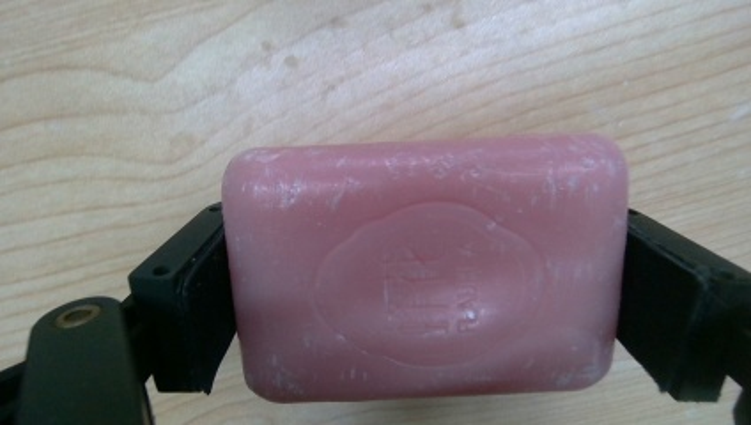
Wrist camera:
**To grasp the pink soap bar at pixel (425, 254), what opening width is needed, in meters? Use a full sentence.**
The physical width of the pink soap bar at pixel (425, 254) comes out to 0.051 meters.

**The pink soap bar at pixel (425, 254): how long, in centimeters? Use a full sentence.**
The real-world length of the pink soap bar at pixel (425, 254) comes to approximately 7.7 centimeters.

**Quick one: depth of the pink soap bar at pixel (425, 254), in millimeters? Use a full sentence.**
The camera is separated from the pink soap bar at pixel (425, 254) by 72 millimeters.

